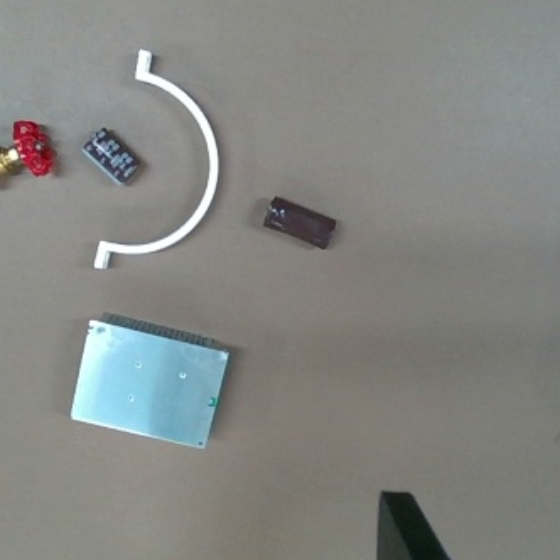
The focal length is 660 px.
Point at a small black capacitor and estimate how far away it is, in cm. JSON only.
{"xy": [113, 156], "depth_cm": 58.0}
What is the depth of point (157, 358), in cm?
60.1
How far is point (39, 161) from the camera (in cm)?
56.8
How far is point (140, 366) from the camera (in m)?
0.60
